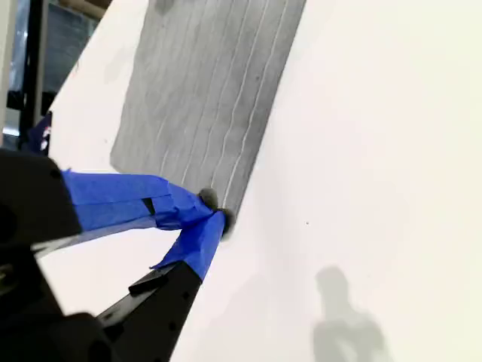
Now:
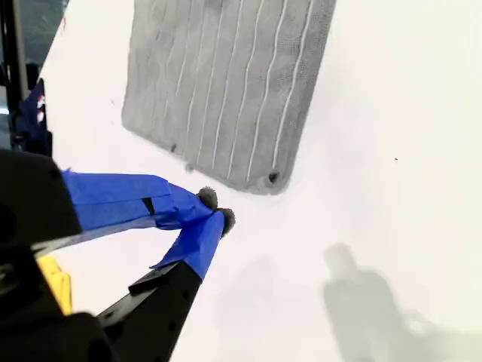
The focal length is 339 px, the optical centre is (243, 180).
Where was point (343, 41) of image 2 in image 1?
[284, 119]
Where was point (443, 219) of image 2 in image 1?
[341, 276]
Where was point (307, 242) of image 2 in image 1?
[244, 287]
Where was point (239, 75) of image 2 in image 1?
[207, 134]
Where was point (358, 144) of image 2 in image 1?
[288, 205]
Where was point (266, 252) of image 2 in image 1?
[212, 293]
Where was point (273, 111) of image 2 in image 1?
[229, 169]
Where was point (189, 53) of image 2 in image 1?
[171, 109]
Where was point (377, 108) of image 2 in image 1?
[303, 177]
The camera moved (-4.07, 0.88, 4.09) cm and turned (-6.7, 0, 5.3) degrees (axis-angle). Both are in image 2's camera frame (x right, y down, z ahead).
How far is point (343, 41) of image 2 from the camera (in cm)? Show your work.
Match in image 1: (284, 119)
Lens distortion: small
Corrected for the turn = (284, 119) rotated by (6.7, 0, -5.3) degrees = (277, 73)
Parallax in x = 277 − 343 = -66 px
Pixels from centre = 277 − 243 = 34 px
Depth = (focal length × move right − pixels from centre × move ahead) ÷ parallax = (339 × (-4.07) − 34 × 4.09) ÷ (-66) = (-1379.73 − 139.06) ÷ (-66) = -1518.79 ÷ (-66) = 23.0 cm
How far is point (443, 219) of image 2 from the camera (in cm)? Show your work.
Match in image 1: (341, 276)
Lens distortion: small
Corrected for the turn = (341, 276) rotated by (6.7, 0, -5.3) degrees = (345, 225)
Parallax in x = 345 − 443 = -98 px
Pixels from centre = 345 − 243 = 102 px
Depth = (focal length × move right − pixels from centre × move ahead) ÷ parallax = (339 × (-4.07) − 102 × 4.09) ÷ (-98) = (-1379.73 − 417.18) ÷ (-98) = -1796.91 ÷ (-98) = 18.3 cm
